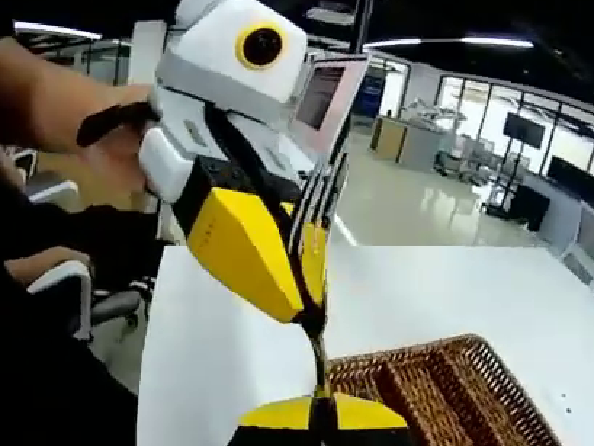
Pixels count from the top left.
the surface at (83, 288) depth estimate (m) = 0.60
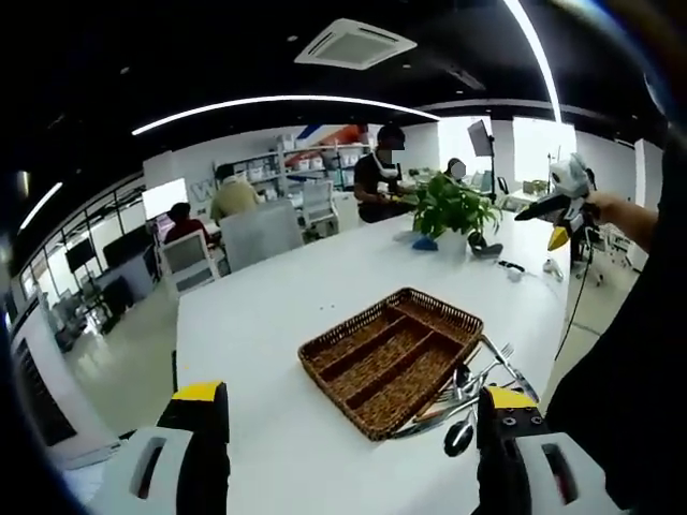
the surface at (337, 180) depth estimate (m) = 4.16
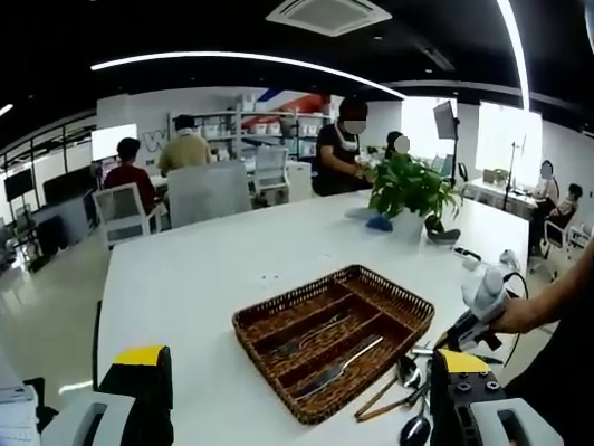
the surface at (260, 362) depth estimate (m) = 0.32
